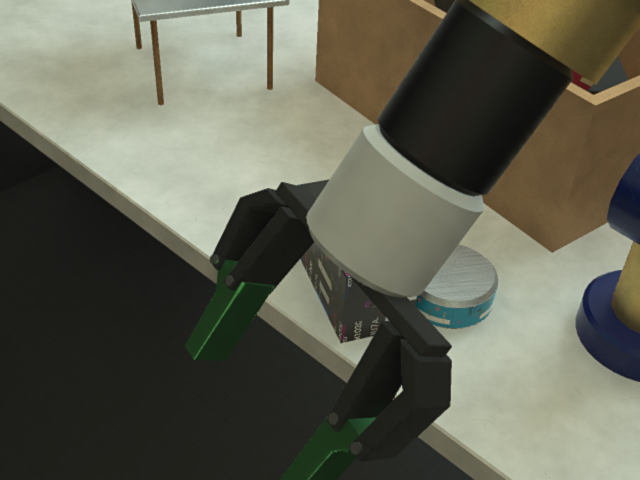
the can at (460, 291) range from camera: 74 cm
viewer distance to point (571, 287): 80 cm
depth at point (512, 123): 29 cm
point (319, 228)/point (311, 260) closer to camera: Point (319, 228)
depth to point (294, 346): 185 cm
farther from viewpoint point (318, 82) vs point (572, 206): Point (318, 82)
